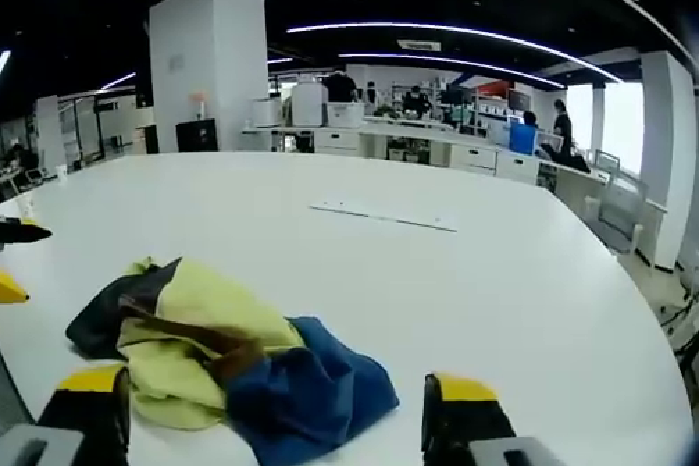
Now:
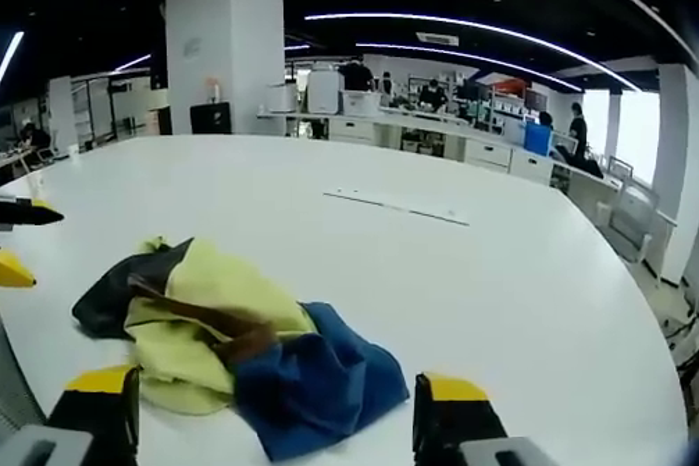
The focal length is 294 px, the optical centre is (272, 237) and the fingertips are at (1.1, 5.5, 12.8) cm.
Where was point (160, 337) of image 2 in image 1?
[152, 356]
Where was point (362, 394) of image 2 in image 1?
[351, 404]
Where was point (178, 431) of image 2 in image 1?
[172, 445]
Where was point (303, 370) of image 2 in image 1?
[292, 383]
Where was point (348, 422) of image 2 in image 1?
[338, 431]
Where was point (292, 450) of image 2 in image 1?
[285, 460]
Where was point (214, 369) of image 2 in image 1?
[206, 385]
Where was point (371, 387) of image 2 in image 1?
[360, 396]
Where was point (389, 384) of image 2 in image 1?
[378, 393]
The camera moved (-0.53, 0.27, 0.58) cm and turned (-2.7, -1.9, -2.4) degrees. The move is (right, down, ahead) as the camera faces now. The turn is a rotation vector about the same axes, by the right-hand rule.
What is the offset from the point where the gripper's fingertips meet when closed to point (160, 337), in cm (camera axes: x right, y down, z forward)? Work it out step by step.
In image 1: (152, 356)
Lens distortion: too large to triangulate
Estimated depth ≈ 21.6 cm
Right of the camera ≈ -9.1 cm
Down from the camera ≈ 8.1 cm
From the fingertips = (right, down, depth) - fingertips = (-9.1, 8.1, 21.6) - (1.1, 5.5, 12.8) = (-10.2, 2.6, 8.8) cm
Would closing now pinch that exact spot? no
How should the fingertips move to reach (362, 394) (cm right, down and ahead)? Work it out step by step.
In image 1: (351, 404)
Lens distortion: too large to triangulate
Estimated depth ≈ 16.5 cm
Right of the camera ≈ 5.8 cm
Down from the camera ≈ 10.2 cm
From the fingertips = (right, down, depth) - fingertips = (5.8, 10.2, 16.5) - (1.1, 5.5, 12.8) = (4.7, 4.7, 3.7) cm
Would closing now pinch that exact spot? no
